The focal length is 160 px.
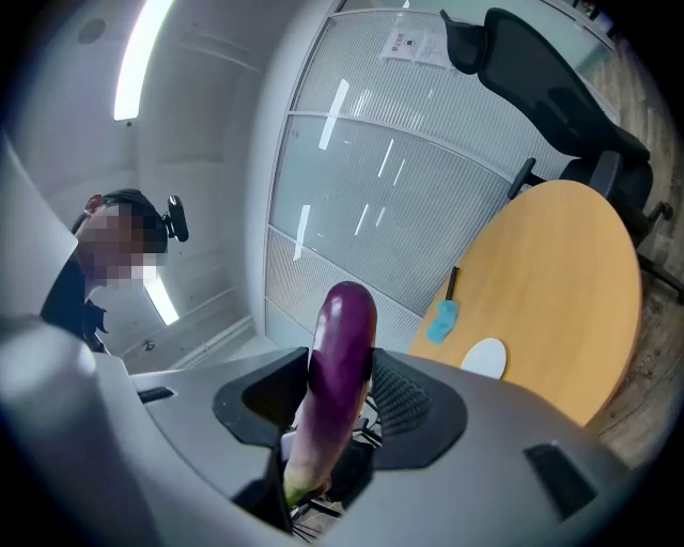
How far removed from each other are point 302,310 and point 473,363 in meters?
1.796

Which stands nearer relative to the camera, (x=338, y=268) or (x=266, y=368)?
(x=266, y=368)

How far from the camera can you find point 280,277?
189.2cm

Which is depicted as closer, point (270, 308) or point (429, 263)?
point (429, 263)

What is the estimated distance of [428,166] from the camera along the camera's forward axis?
793mm

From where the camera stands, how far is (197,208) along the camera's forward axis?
1.809m

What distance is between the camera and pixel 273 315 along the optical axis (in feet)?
7.753

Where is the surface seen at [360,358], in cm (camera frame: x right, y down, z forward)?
(1.3, 5.7, 9.8)

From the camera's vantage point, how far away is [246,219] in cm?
182.1

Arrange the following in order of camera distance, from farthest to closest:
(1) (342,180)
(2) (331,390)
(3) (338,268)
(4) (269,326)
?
1. (4) (269,326)
2. (3) (338,268)
3. (1) (342,180)
4. (2) (331,390)

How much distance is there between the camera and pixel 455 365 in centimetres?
39.7

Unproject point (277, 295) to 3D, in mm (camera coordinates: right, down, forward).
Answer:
(-863, 322, 2074)

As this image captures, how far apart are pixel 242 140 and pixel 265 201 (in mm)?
896

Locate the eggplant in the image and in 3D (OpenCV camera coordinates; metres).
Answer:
(336, 374), at (-0.003, 0.066, 0.094)

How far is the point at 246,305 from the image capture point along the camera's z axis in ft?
8.901

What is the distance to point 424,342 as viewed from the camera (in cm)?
72.5

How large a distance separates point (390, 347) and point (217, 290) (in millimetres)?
3158

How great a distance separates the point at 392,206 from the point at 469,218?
48.5 cm

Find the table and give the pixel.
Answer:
(577, 311)
